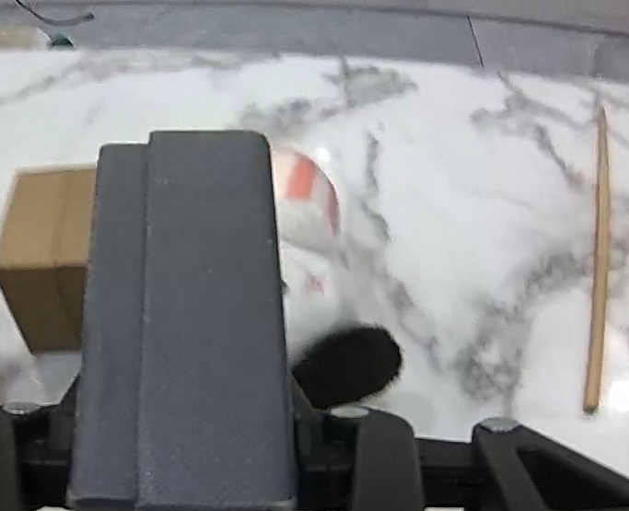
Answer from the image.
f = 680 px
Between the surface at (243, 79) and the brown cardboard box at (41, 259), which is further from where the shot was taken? surface at (243, 79)
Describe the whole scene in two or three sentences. A white surface with grey veining holds a brown box on the left and a thin, pointed wooden stick on the right. A large dark grey block shape fills much of the near view, partly hiding a white item with red markings and a fuzzy black part. Black gripper parts run along the bottom edge, and grey tiles show at the top.
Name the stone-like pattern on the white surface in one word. marbled
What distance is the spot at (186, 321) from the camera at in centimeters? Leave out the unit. 9.7
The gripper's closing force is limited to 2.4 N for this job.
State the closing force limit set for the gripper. 2.4 N
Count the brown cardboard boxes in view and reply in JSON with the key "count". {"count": 1}
